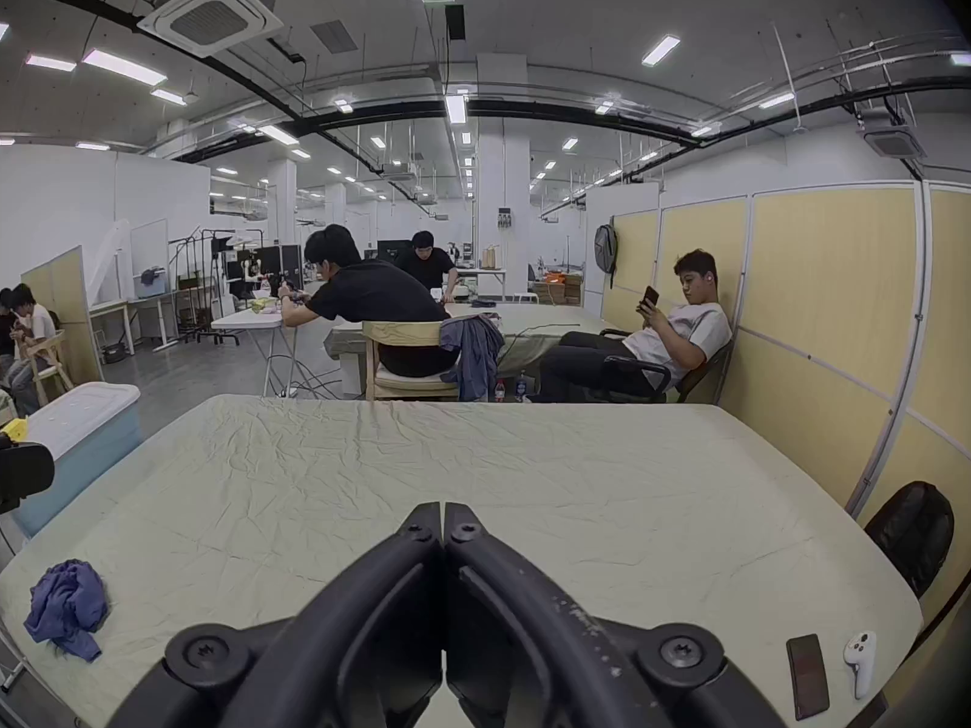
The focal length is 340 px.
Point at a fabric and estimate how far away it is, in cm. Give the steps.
Position in the image: (430, 272)
Edges: (407, 248), (444, 276)
Span in the image = sqrt((444 - 407)^2 + (276 - 248)^2) = 46 px
Real span: about 45.2 cm
Distance from the camera = focal length * real span / span in the image = 340 * 45.2 / 46 = 334.1 cm
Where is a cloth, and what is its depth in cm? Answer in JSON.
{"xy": [474, 337], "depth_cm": 136.2}
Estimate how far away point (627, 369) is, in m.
1.394
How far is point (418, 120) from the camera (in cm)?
621.3
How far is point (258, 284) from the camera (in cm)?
567.6
